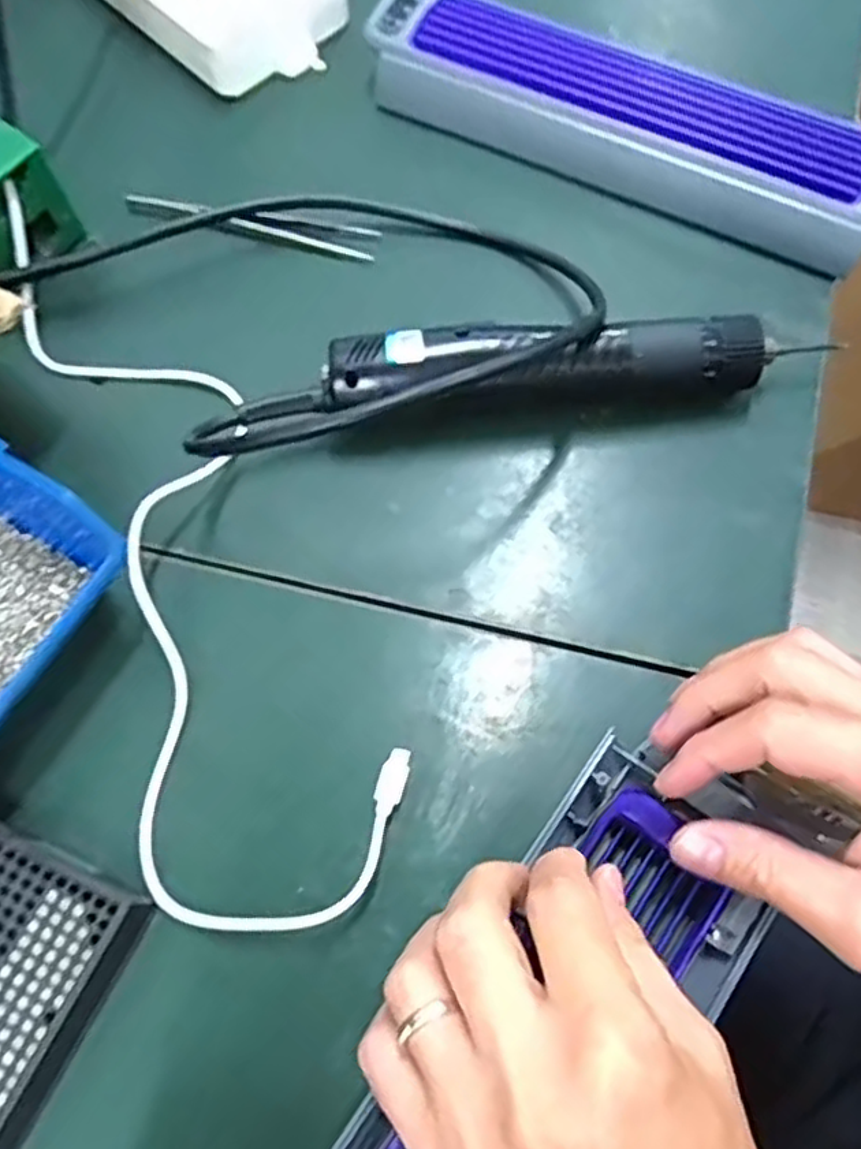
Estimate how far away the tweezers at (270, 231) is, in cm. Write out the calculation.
Edges: (125, 204), (371, 246)
True size across the view ≈ 12.8 cm
Size in pixels = √((371 - 125)² + (246 - 204)²) = 250 px
Focal length ≈ 830 px
Depth = focal length · true size / size in pixels = 830 · 12.8 / 250 = 42.5 cm
